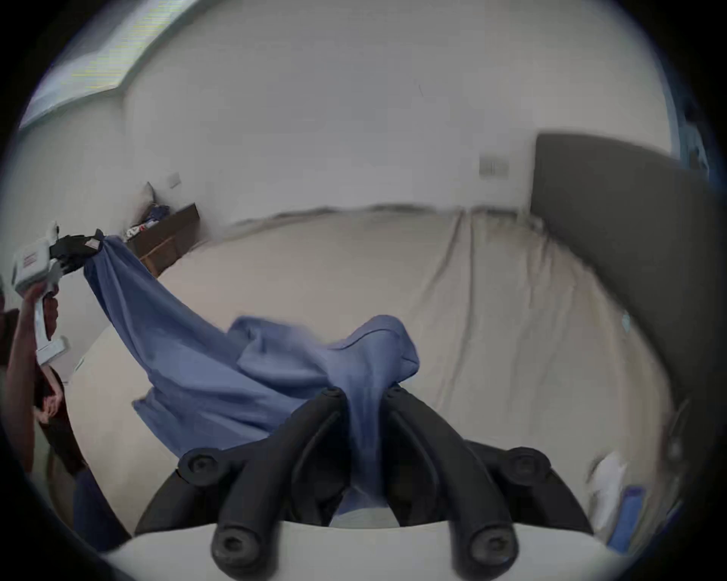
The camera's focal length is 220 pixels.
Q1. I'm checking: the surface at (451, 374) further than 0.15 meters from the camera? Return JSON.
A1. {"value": true}

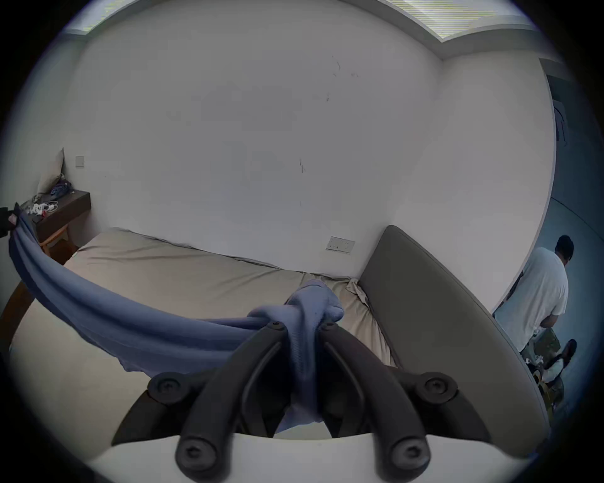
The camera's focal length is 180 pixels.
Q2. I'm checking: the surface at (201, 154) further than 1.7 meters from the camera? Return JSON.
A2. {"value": false}

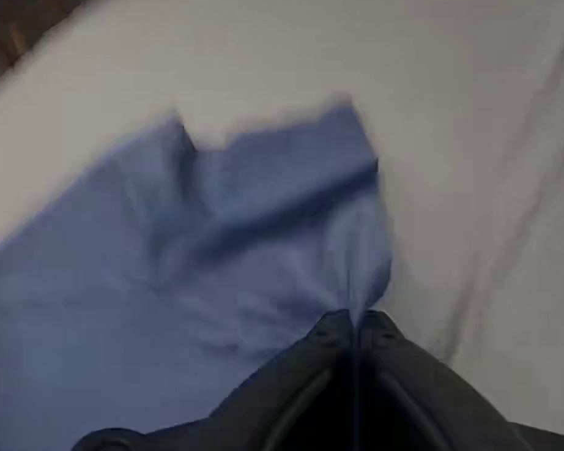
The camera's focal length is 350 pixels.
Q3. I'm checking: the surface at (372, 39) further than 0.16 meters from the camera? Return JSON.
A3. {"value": true}

